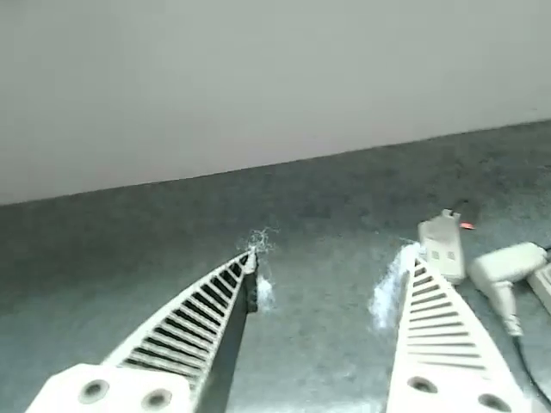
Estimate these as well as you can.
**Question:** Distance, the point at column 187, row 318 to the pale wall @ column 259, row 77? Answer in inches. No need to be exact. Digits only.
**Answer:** 10

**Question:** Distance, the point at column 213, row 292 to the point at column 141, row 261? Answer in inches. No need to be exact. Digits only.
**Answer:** 11

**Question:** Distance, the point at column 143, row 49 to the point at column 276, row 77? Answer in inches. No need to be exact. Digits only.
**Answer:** 4

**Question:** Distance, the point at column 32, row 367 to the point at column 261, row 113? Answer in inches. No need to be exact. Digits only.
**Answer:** 12

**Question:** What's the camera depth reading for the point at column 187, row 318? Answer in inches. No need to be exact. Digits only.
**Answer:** 4

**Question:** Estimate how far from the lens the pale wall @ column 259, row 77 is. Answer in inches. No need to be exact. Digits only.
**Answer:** 13

